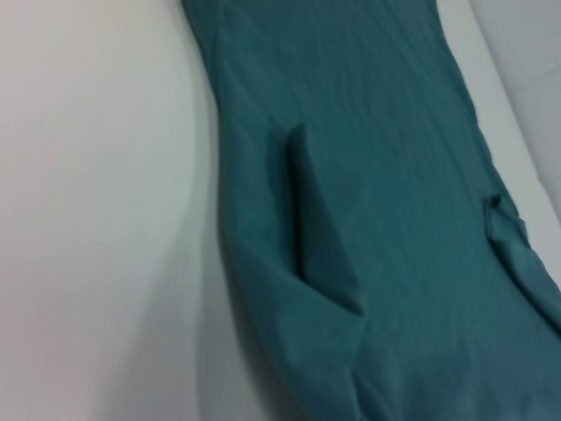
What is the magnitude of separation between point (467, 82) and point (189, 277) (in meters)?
0.691

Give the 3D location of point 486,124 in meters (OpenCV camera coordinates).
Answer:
(0.302, -0.129, 0.769)

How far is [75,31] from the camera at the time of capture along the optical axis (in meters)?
0.218

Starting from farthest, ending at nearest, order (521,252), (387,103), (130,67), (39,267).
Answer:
(521,252) > (387,103) > (130,67) > (39,267)

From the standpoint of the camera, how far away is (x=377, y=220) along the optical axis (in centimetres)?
35.8

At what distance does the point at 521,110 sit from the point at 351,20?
2.158 ft

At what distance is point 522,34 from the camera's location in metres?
1.042

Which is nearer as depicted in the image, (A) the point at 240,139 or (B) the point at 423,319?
(A) the point at 240,139

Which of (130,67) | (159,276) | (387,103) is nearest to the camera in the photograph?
(159,276)

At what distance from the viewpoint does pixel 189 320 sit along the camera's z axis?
0.670 feet

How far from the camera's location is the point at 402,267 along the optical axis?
14.11 inches

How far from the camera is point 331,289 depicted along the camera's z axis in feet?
0.912

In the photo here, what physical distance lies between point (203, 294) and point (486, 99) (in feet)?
2.487

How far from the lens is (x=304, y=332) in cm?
24.7

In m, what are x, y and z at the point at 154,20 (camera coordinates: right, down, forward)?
(-0.058, -0.094, 0.262)

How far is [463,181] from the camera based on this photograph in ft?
1.801

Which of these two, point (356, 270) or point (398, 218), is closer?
point (356, 270)

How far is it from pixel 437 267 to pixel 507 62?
798mm

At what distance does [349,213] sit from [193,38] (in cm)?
13.6

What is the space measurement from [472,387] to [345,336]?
0.145m

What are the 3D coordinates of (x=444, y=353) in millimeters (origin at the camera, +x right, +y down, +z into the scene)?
(113, 92, 356)

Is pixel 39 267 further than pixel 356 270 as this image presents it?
No

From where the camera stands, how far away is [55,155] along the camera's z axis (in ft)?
0.614
